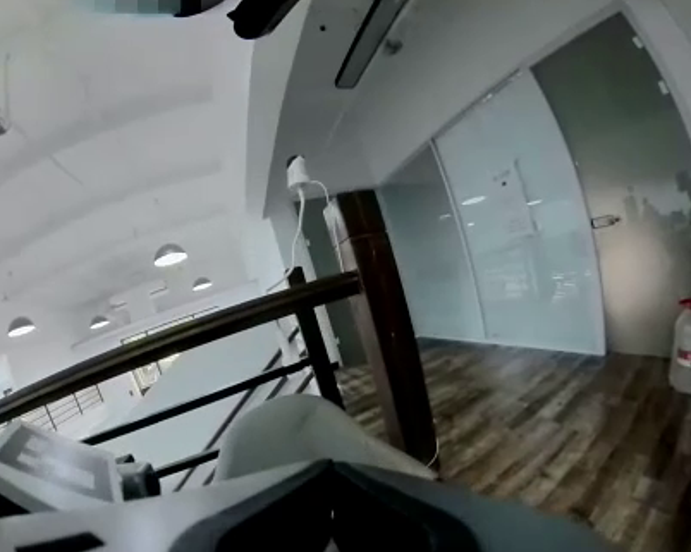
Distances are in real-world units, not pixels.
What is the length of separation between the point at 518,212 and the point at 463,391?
156.9 centimetres

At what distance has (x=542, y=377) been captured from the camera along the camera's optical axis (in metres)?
1.50

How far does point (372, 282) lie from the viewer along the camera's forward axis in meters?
0.83

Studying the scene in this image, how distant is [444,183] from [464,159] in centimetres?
35.4

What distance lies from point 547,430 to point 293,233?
314.7 cm

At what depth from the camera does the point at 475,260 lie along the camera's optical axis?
8.458ft

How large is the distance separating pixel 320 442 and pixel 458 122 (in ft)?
9.45

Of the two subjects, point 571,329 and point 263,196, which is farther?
point 263,196

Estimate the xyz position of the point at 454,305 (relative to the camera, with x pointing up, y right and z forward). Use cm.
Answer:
(-31.0, 129.5, 295.8)

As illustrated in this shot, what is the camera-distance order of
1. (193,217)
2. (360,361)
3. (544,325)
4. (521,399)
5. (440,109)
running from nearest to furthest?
1. (521,399)
2. (544,325)
3. (440,109)
4. (360,361)
5. (193,217)

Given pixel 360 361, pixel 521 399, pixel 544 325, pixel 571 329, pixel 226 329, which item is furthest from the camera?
pixel 360 361

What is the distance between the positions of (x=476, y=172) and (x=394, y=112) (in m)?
1.32

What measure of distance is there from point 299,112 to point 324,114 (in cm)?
31.0

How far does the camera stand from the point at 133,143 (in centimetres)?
256.8

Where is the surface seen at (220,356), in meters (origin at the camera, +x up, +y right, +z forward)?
(-0.639, -1.045, 1.959)

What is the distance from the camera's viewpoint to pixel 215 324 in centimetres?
64.8

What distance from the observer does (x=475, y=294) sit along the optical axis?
2.65m

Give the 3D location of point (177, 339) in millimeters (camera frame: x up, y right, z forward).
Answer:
(-152, -449, 606)

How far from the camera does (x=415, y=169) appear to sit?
3066 mm

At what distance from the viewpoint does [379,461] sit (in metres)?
0.41

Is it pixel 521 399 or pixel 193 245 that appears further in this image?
pixel 193 245

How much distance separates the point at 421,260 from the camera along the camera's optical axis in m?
3.36
